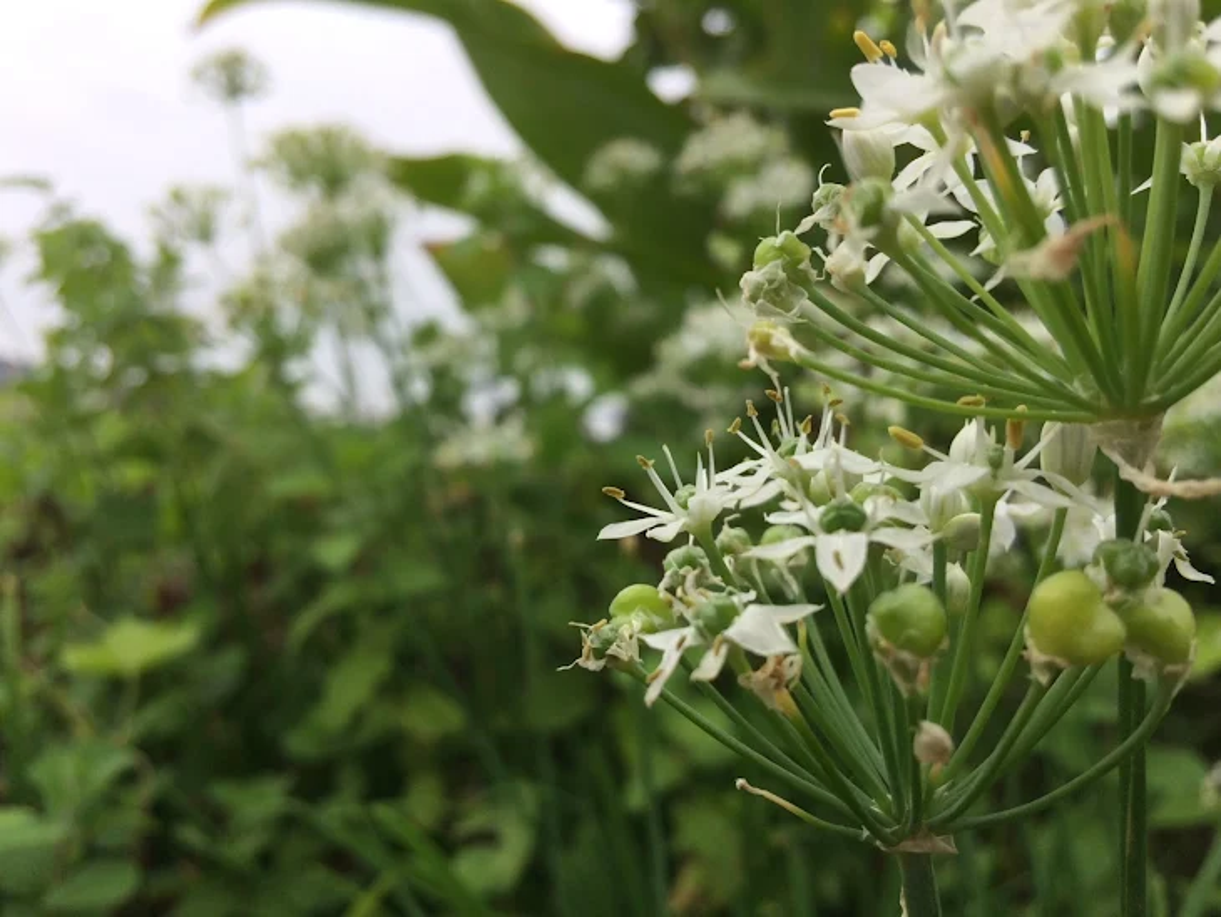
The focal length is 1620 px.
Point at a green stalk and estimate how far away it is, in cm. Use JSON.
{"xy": [1128, 767], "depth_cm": 10.1}
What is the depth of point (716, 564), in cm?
10.4
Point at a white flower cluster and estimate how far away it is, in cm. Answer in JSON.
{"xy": [835, 531], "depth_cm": 9.7}
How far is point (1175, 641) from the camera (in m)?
0.089
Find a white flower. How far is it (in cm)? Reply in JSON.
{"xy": [678, 502], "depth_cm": 10.9}
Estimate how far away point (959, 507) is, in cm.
10.1
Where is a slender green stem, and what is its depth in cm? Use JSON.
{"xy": [1156, 250], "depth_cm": 9.5}
